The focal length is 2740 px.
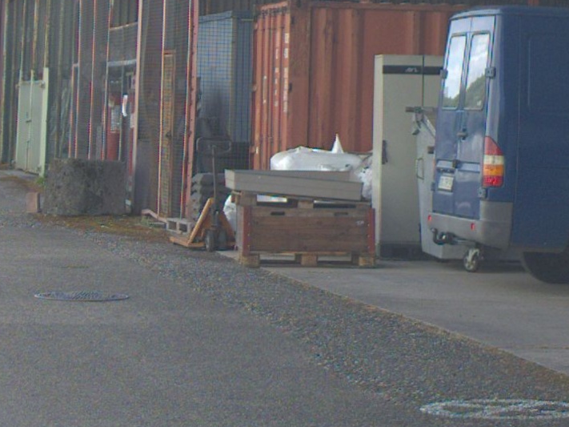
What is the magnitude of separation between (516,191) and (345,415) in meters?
8.52

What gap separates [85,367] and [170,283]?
23.7ft

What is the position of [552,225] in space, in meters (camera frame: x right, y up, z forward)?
(2.12, -0.09, 21.86)

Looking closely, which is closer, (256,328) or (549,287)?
(256,328)

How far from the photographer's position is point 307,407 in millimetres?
13856

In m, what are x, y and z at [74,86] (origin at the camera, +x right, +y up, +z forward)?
(-3.93, 2.35, 51.22)

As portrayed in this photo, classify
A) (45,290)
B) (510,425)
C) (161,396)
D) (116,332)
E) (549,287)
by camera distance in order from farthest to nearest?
(549,287) > (45,290) > (116,332) > (161,396) > (510,425)

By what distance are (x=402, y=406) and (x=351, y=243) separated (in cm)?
1105

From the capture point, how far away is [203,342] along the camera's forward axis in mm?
17332

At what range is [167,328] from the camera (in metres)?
18.3

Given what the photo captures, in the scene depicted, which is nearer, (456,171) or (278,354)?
(278,354)

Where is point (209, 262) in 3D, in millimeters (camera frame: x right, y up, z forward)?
(-698, -454, 25561)

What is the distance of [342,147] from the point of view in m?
29.2

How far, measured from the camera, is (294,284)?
74.6 ft

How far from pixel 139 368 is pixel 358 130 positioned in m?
13.7

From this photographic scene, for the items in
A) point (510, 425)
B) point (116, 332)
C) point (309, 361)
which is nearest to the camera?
point (510, 425)

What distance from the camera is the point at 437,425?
1326 cm

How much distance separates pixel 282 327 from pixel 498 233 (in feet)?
12.4

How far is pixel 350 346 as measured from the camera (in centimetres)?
1724

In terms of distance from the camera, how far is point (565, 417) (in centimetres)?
1347

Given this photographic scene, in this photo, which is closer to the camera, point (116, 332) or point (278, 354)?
point (278, 354)

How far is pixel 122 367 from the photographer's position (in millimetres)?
15632

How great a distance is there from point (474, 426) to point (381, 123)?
16.2m
